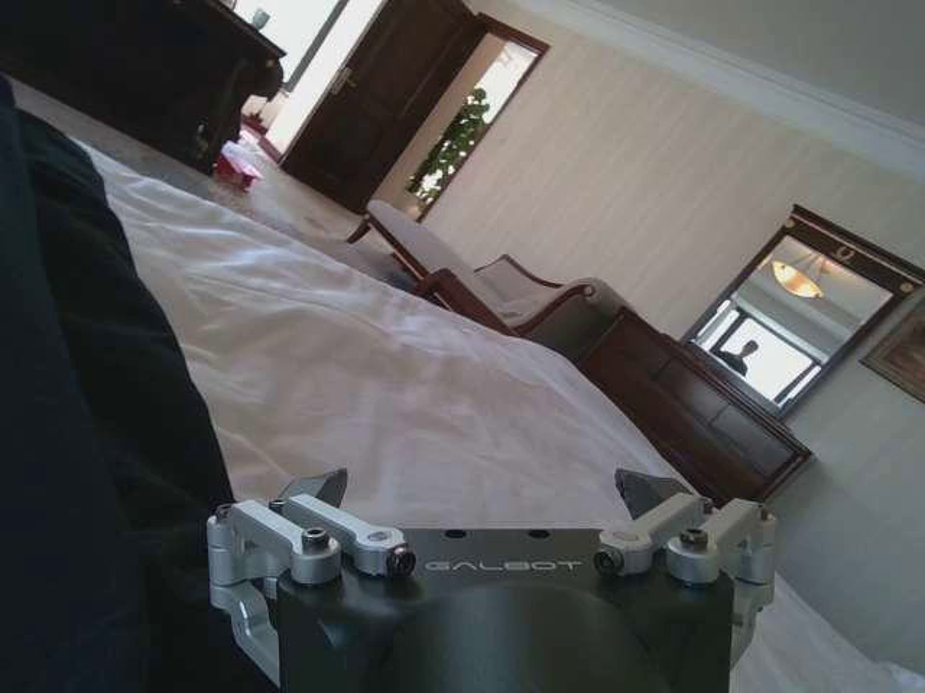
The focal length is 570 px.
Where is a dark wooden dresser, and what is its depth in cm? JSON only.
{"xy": [733, 451], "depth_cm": 265.6}
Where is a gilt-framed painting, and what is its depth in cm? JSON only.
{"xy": [898, 357], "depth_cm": 274.7}
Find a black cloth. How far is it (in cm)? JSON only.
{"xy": [139, 477], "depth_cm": 27.3}
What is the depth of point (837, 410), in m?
2.857
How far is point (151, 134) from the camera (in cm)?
303.0
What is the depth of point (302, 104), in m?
4.759
